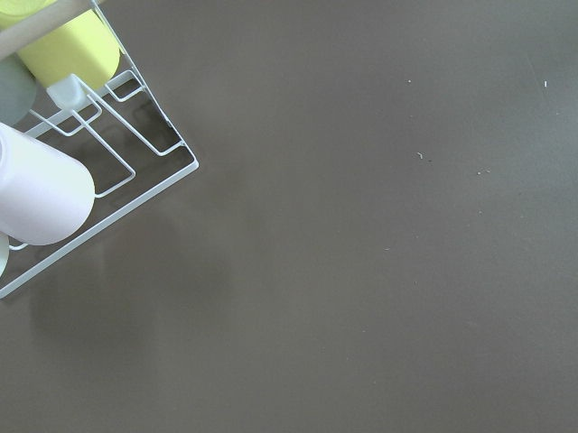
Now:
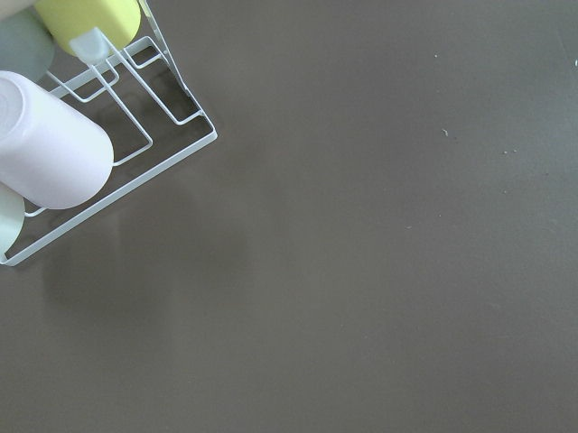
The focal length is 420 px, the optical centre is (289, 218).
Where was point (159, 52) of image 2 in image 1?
[140, 85]
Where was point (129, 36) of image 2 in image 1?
[109, 74]
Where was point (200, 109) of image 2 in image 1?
[181, 139]
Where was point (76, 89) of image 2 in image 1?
[58, 124]
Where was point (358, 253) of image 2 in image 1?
[337, 276]
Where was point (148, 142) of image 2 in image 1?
[131, 174]
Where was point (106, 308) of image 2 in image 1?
[92, 337]
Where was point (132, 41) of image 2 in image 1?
[114, 76]
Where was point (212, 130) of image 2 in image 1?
[194, 159]
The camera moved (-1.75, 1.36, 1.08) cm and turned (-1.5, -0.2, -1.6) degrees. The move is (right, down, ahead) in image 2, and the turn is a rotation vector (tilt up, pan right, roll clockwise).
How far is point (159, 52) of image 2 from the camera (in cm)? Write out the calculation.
Same point in image 1: (140, 85)
Lens distortion: small
Without the rotation = (140, 85) rotated by (1.5, 0.2, 1.6) degrees = (144, 69)
Shift in y = 69 − 52 = 17 px
Pixels from centre = 69 − 218 = -149 px
Depth = (focal length × move down − pixels from centre × move ahead) ÷ shift = (420 × 1.36 − (-149) × 1.08) ÷ 17 = (571.2 − (-160.92)) ÷ 17 = 732.12 ÷ 17 = 43.1 cm
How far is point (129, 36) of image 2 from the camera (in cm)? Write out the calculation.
Same point in image 1: (109, 74)
Lens distortion: small
Without the rotation = (109, 74) rotated by (1.5, 0.2, 1.6) degrees = (113, 57)
Shift in y = 57 − 36 = 21 px
Pixels from centre = 57 − 218 = -161 px
Depth = (focal length × move down − pixels from centre × move ahead) ÷ shift = (420 × 1.36 − (-161) × 1.08) ÷ 21 = (571.2 − (-173.88)) ÷ 21 = 745.08 ÷ 21 = 35.5 cm
